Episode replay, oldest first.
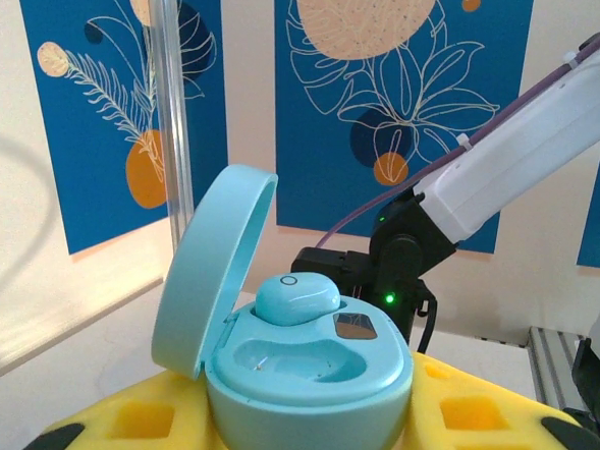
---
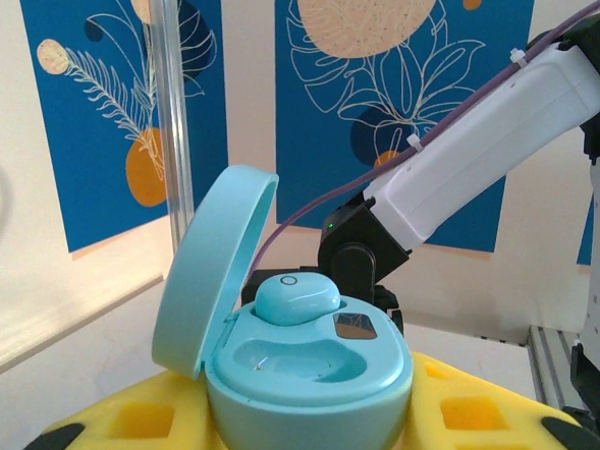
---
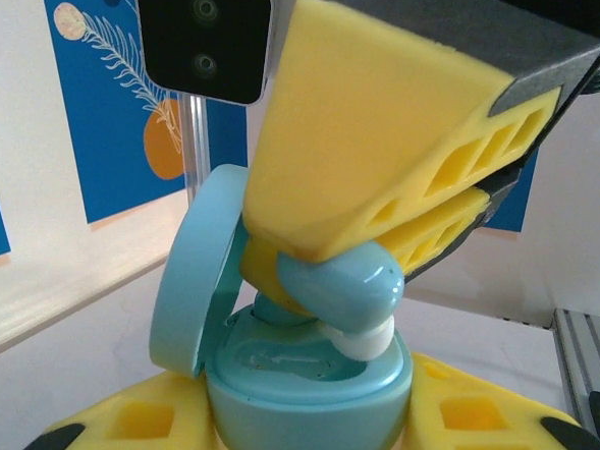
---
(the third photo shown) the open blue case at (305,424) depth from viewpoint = 6.5 cm.
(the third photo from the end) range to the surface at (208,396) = 7.6 cm.
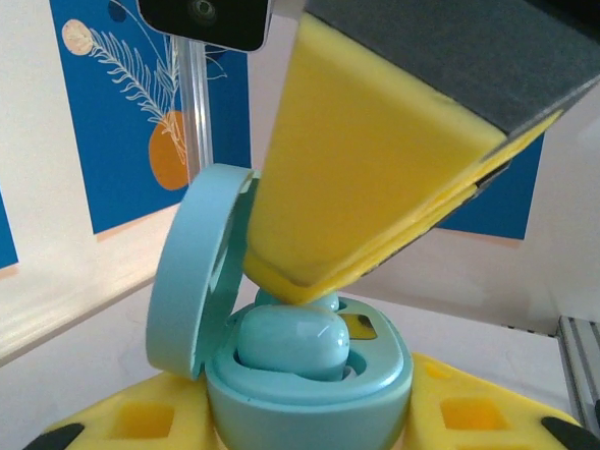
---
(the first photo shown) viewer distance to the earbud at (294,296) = 9.1 cm.
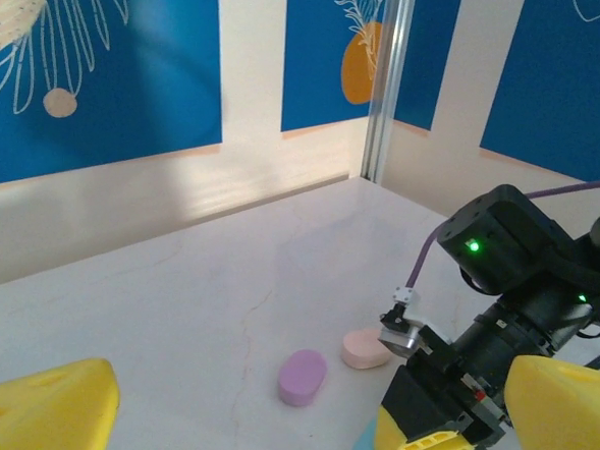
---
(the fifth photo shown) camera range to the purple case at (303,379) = 39.4 cm.
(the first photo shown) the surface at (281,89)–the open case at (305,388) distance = 74.7 cm.
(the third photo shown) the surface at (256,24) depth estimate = 12.3 cm.
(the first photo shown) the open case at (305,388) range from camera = 6.8 cm.
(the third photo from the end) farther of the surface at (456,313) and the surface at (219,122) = The surface at (219,122).
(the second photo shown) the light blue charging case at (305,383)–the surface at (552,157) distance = 68.2 cm.
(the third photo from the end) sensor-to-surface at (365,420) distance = 6.7 cm.
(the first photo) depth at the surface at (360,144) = 72.7 cm.
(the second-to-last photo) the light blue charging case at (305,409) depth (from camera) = 6.4 cm.
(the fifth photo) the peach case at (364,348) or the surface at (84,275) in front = The peach case at (364,348).
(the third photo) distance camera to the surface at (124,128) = 71.8 cm.
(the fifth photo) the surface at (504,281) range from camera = 29.2 cm.
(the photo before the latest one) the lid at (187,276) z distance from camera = 6.5 cm.
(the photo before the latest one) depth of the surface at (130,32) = 69.7 cm.
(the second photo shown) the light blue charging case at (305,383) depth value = 6.9 cm.
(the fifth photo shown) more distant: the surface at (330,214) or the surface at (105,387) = The surface at (330,214).
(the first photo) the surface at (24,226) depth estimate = 60.5 cm.
